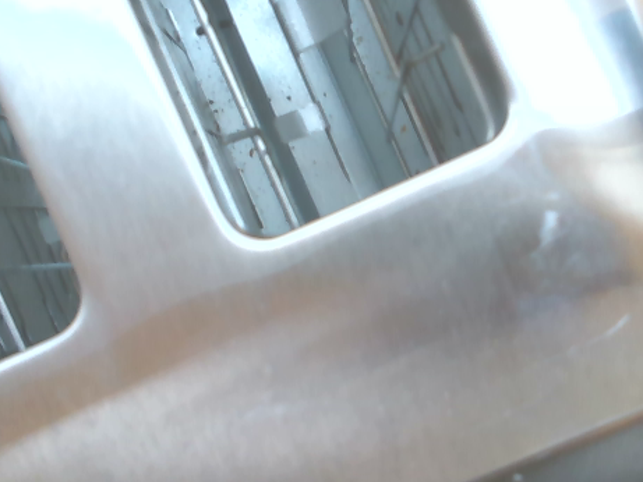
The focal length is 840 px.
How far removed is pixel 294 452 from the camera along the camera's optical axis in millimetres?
100

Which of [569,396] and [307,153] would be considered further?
[307,153]

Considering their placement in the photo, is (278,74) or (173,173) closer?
(173,173)

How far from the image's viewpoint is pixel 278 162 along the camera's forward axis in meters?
0.255

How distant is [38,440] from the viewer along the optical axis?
10.0 cm

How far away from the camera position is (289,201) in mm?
254

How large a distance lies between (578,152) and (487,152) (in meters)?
0.011

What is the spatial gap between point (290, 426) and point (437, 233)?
0.028m

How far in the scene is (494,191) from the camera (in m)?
0.099

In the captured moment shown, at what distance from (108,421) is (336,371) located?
0.090 feet

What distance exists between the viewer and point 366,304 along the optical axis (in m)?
0.099

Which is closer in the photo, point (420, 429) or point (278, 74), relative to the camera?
point (420, 429)

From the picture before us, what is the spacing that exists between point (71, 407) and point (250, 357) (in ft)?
0.071

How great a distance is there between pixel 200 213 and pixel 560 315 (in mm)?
44

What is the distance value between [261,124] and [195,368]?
163 mm

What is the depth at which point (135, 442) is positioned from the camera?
0.328 feet

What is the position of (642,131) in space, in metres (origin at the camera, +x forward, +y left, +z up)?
(0.101, -0.038, 0.013)

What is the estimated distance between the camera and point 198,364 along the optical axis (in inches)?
3.91

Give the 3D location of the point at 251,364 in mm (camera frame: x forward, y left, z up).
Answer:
(99, 8, -14)

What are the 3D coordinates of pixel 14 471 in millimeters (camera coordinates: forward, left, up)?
(100, 36, -27)

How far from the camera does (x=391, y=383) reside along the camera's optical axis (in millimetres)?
99
